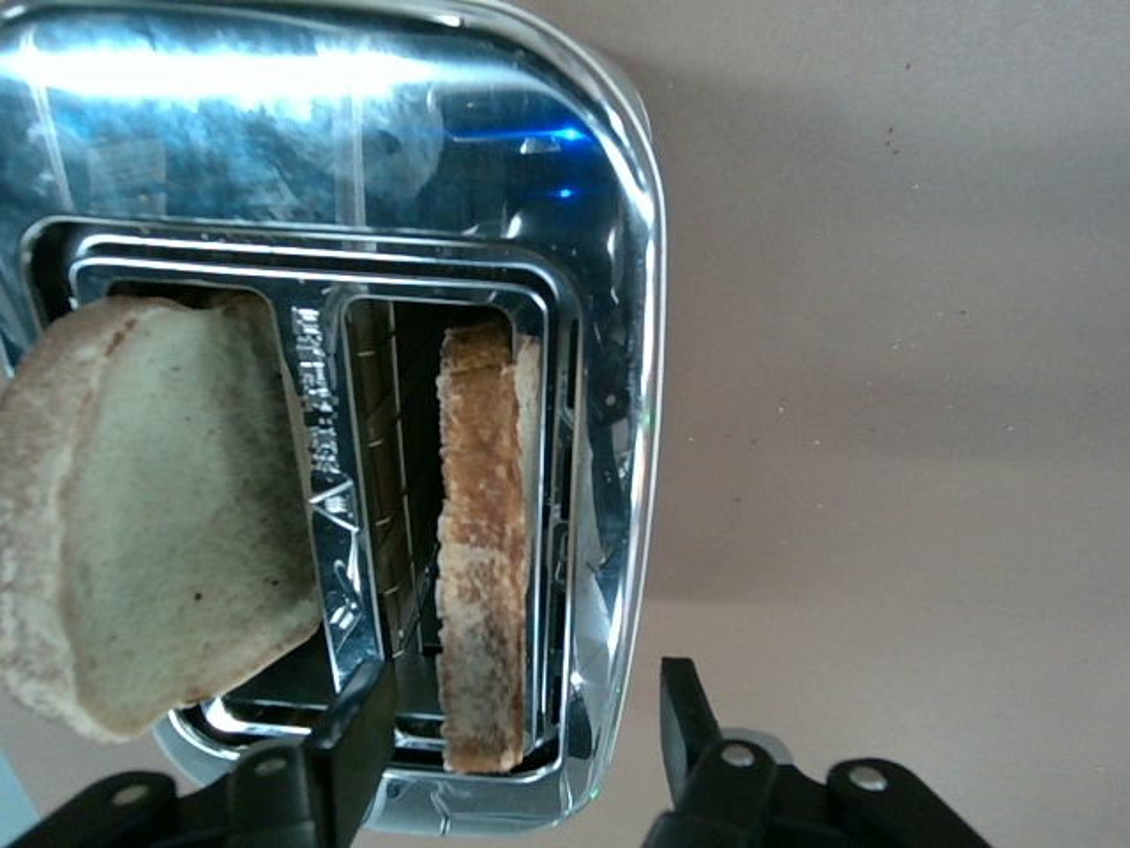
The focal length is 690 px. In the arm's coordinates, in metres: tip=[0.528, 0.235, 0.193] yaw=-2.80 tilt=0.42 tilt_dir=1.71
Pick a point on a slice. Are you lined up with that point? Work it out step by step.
Slice: pixel (159, 573)
Going straight down, the gripper lands at: (527, 690)
Error right in the picture ≈ -0.078 m
Error up in the picture ≈ 0.036 m
Picture right, in the arm's axes = (cos(yaw), sin(yaw)) = (cos(-2.80), sin(-2.80)) = (-0.942, -0.335)
Picture up, in the arm's axes = (-sin(yaw), cos(yaw)) = (0.335, -0.942)
Move = error right × picture right + error up × picture up = -0.078 × (-0.942, -0.335) + 0.036 × (0.335, -0.942) = (0.086, -0.008) m
New position = tip + move = (0.528, 0.235) + (0.086, -0.008) = (0.614, 0.227) m
Distance to move = √(0.086² + (-0.008)²) = 0.086 m
Lined up (within 0.02 m)? 0.086 ≥ 0.02, so no
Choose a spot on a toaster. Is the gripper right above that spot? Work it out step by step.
Toaster: pixel (391, 168)
Going straight down, the gripper lands at: (527, 690)
Error right in the picture ≈ -0.021 m
Error up in the picture ≈ 0.116 m
Picture right, in the arm's axes = (cos(yaw), sin(yaw)) = (cos(-2.80), sin(-2.80)) = (-0.942, -0.335)
Picture up, in the arm's axes = (-sin(yaw), cos(yaw)) = (0.335, -0.942)
Move = error right × picture right + error up × picture up = -0.021 × (-0.942, -0.335) + 0.116 × (0.335, -0.942) = (0.059, -0.102) m
New position = tip + move = (0.528, 0.235) + (0.059, -0.102) = (0.587, 0.133) m
Distance to move = √(0.059² + (-0.102)²) = 0.118 m
Lined up (within 0.02 m)? 0.118 ≥ 0.02, so no
